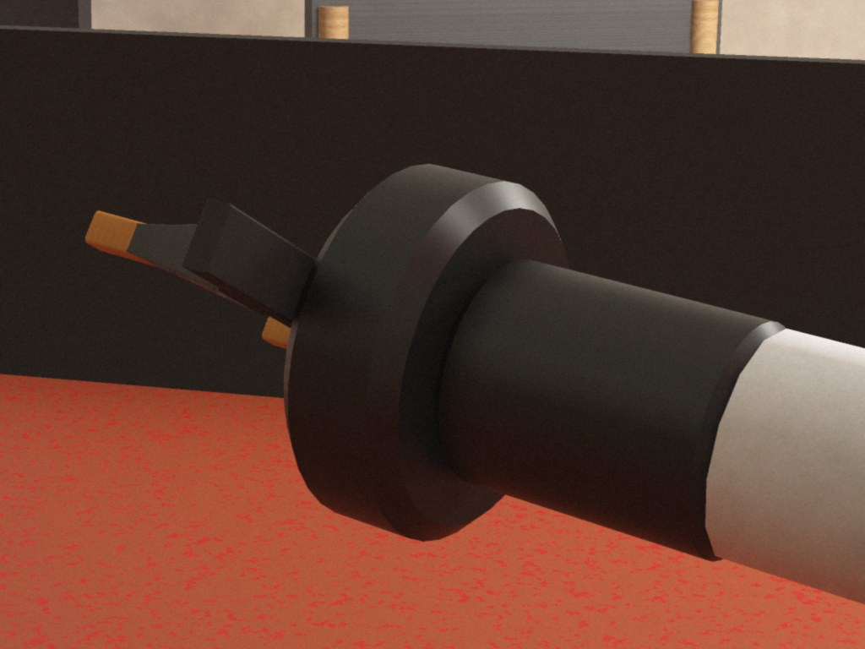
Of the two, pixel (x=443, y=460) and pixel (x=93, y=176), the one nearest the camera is pixel (x=443, y=460).
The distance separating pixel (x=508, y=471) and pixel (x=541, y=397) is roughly 1.9 cm.
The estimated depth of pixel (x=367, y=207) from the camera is 39.5 cm.
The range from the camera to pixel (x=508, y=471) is 38.7 cm.
